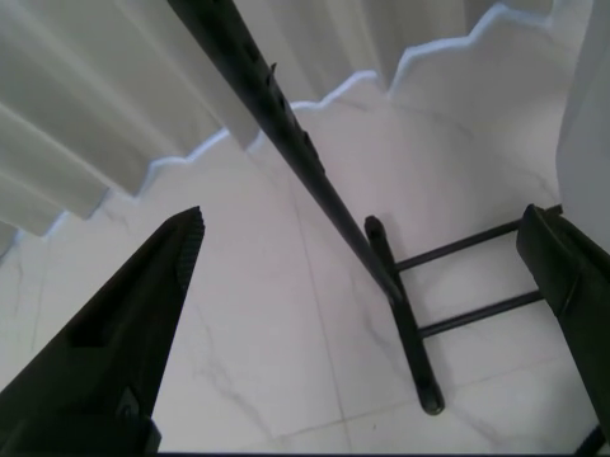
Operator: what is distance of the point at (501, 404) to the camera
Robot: 666 mm
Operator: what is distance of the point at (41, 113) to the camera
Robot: 968 mm
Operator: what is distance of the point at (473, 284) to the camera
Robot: 765 mm
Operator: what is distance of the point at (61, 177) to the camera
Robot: 1135 mm
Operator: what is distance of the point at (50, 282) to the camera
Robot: 1193 mm
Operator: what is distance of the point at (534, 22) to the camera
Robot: 963 mm
